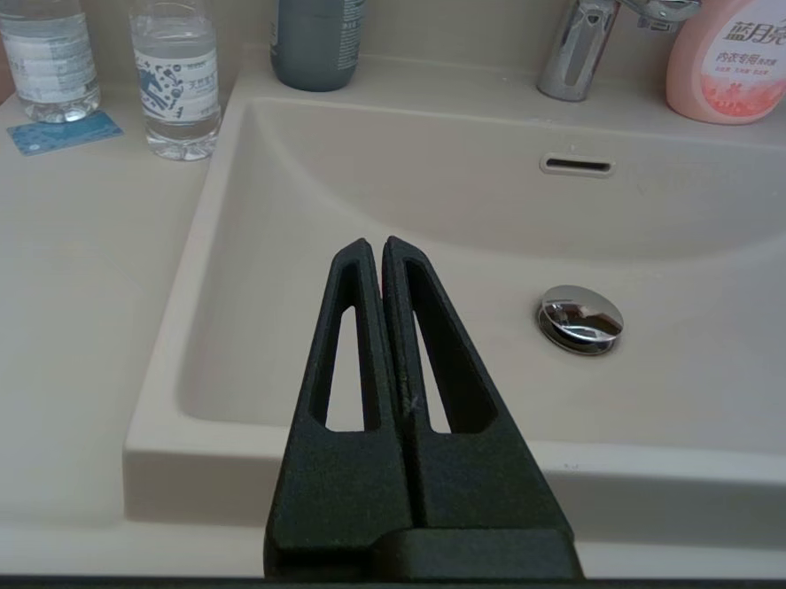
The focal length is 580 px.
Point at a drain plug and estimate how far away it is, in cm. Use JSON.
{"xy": [579, 317], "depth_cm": 46.0}
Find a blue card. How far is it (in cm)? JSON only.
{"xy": [39, 137], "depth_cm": 47.7}
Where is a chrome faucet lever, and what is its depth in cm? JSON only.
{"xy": [591, 11], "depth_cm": 46.3}
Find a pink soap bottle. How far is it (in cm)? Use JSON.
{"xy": [748, 40], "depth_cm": 46.1}
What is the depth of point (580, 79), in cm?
50.3
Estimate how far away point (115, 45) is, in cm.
53.6
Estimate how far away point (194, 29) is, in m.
0.421
